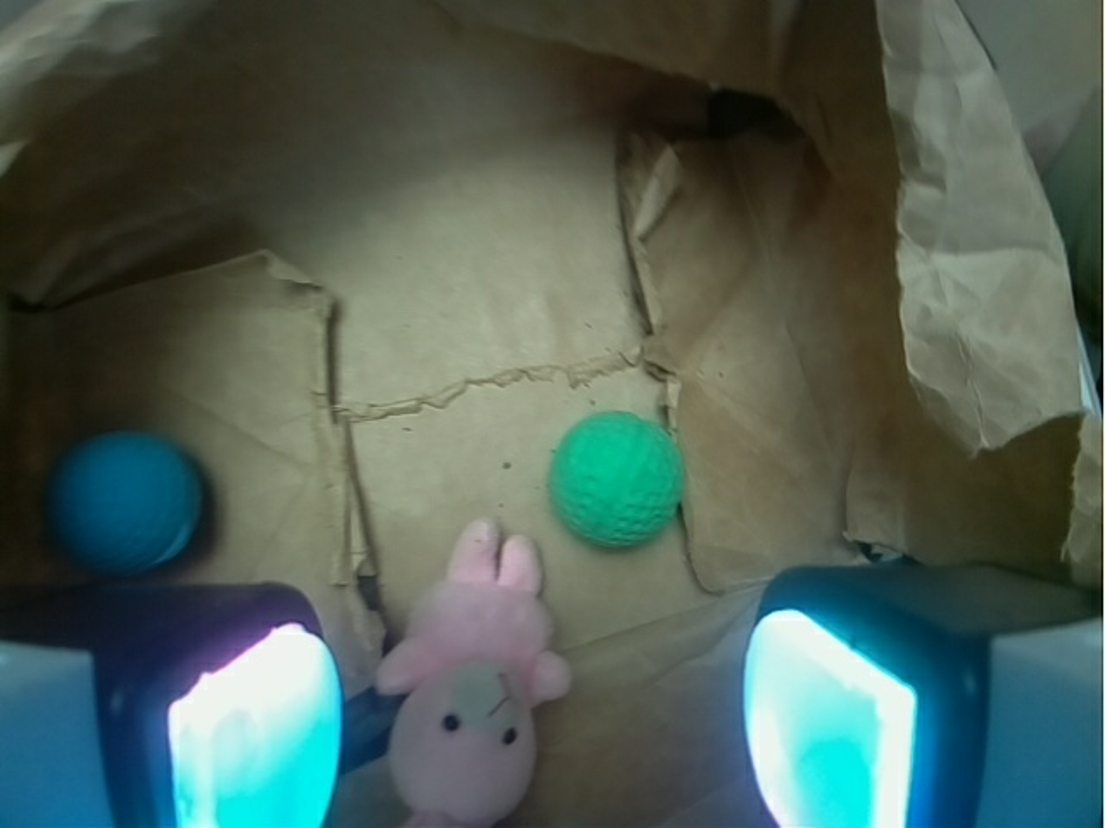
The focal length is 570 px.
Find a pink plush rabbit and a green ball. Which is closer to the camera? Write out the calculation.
Pink plush rabbit: at (468, 690), depth ≈ 13.6 cm
Green ball: at (613, 480), depth ≈ 15.7 cm
Depths: 13.6 < 15.7
Answer: pink plush rabbit
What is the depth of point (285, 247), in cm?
18.6
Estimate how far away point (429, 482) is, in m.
0.185
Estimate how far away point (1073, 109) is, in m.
0.151
